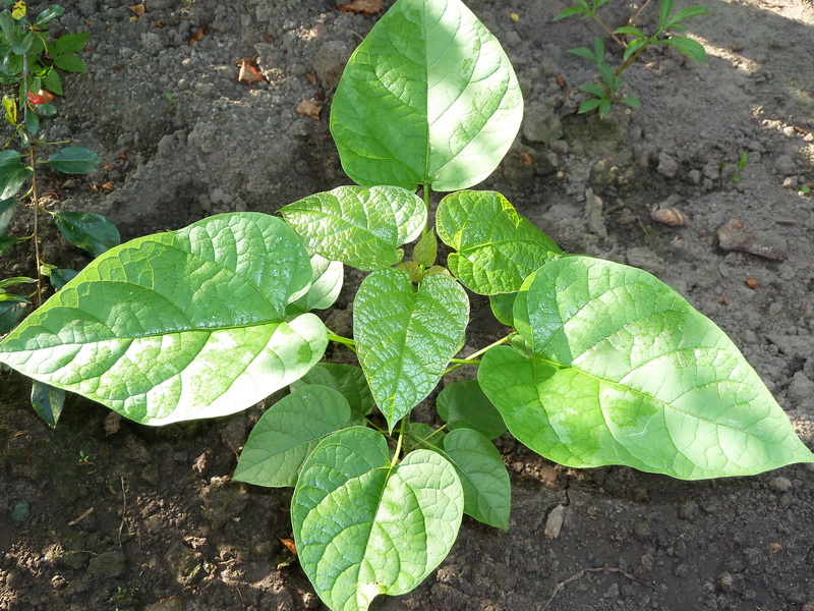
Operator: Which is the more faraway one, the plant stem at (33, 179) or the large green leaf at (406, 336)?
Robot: I'd go with the plant stem.
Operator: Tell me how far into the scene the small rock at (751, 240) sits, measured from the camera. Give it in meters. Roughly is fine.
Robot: Roughly 0.68 m from the viewpoint.
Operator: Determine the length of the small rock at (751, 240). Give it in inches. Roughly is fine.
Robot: I make the small rock at (751, 240) about 2 in.
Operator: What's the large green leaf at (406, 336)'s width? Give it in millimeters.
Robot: Looks like 61 mm.
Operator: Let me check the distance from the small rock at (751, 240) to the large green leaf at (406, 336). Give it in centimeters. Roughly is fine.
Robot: Close to 35 cm.
